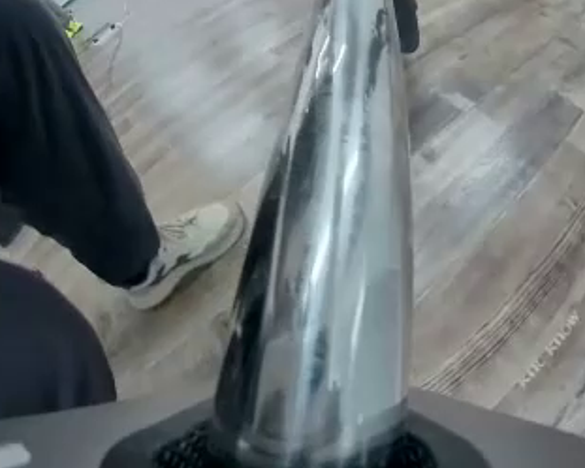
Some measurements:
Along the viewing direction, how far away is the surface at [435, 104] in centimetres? Maybe 56.7 cm.
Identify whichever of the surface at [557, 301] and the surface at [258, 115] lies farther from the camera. the surface at [258, 115]
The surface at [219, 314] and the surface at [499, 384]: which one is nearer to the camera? The surface at [499, 384] sits closer.
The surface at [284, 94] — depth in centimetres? 70.2 cm from the camera.
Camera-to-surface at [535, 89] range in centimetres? That's 51.6 cm.
